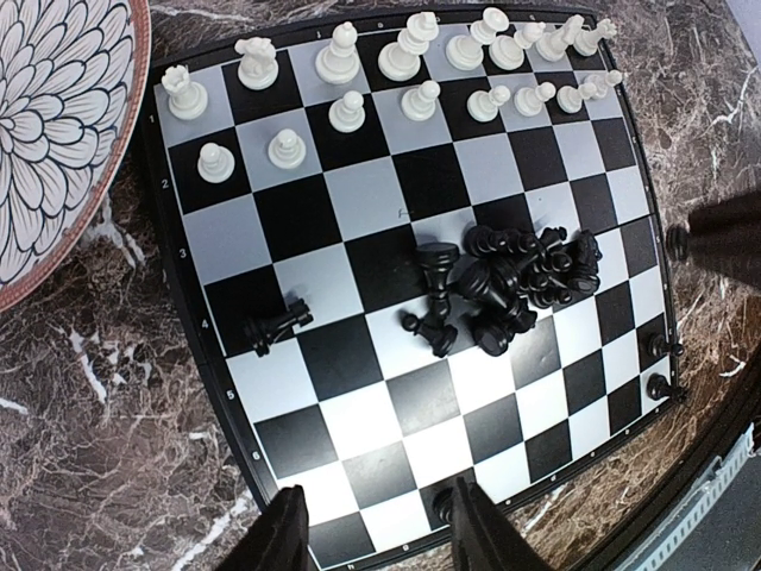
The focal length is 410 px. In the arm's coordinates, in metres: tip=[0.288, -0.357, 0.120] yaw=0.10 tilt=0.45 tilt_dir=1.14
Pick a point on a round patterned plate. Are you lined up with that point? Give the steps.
Round patterned plate: pixel (48, 120)
Spot straight below the gripper: (332, 401)
Error right in the image ≈ -0.143 m
Error up in the image ≈ 0.138 m
Image right, in the arm's axes = (cos(yaw), sin(yaw)) = (cos(0.10), sin(0.10)) = (0.995, 0.100)
Image up, in the arm's axes = (-sin(yaw), cos(yaw)) = (-0.100, 0.995)
Move = error right · image right + error up · image up = -0.143 · (0.995, 0.100) + 0.138 · (-0.100, 0.995) = (-0.156, 0.123) m
New position = tip + move = (0.288, -0.357) + (-0.156, 0.123) = (0.132, -0.234) m
Length of the move = √((-0.156)² + 0.123²) = 0.199 m
Lined up (within 0.02 m)? 0.199 ≥ 0.02, so no
